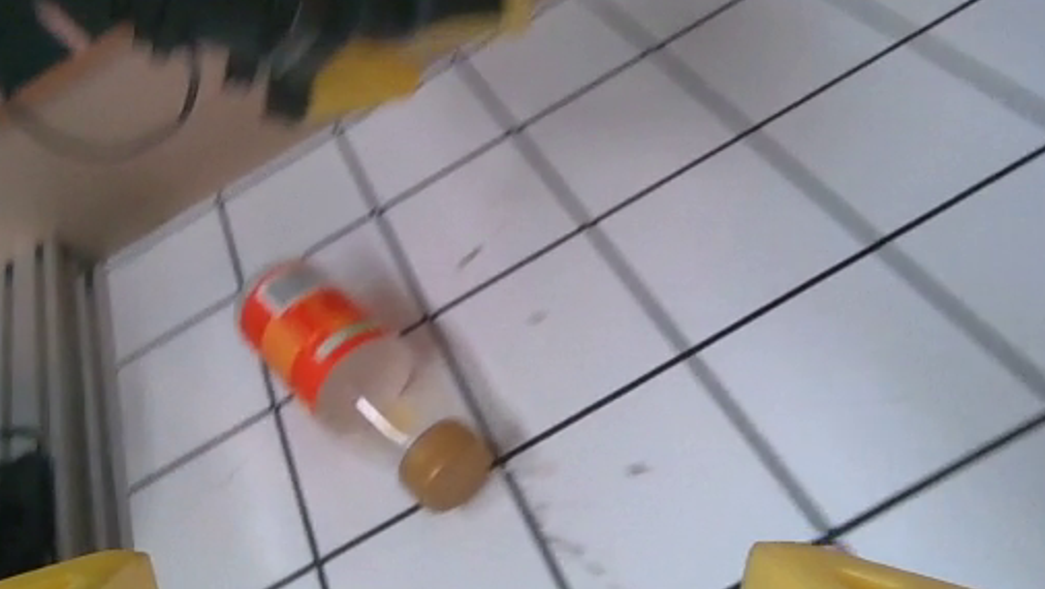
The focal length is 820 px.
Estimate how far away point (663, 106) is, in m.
0.476
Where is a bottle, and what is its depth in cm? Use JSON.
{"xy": [341, 364], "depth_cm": 37.9}
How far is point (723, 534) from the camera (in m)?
0.324
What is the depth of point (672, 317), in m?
0.391
